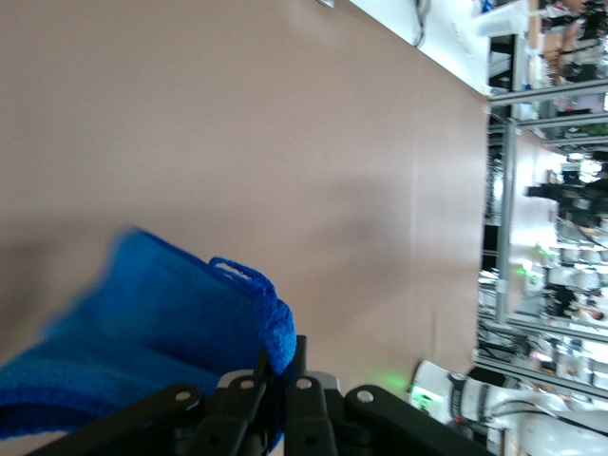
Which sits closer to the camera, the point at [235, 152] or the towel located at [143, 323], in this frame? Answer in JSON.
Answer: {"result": "towel located at [143, 323]"}
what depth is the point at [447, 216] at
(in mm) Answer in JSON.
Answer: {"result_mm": 1284}
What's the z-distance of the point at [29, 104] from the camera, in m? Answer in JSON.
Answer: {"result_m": 0.35}
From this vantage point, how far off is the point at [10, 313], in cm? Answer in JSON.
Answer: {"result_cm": 35}
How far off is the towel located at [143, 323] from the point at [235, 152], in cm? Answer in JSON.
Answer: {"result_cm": 35}
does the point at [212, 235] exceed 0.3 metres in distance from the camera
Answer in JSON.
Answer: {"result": true}
